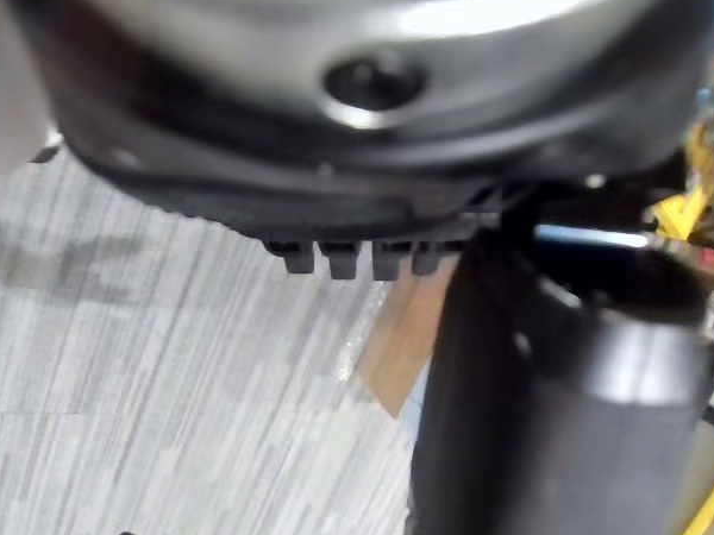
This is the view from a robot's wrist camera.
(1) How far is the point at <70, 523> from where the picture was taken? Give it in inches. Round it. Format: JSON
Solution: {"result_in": 28}
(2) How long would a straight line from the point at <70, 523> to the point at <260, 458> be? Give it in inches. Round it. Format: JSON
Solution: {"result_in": 16}
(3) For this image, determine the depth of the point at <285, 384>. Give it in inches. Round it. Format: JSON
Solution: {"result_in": 35}
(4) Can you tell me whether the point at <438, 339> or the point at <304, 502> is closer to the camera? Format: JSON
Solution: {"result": "point at <438, 339>"}
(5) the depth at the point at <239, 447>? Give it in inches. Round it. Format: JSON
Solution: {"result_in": 34}
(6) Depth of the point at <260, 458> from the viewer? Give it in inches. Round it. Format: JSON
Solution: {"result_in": 36}
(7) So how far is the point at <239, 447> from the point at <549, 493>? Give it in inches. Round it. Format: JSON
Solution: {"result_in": 39}
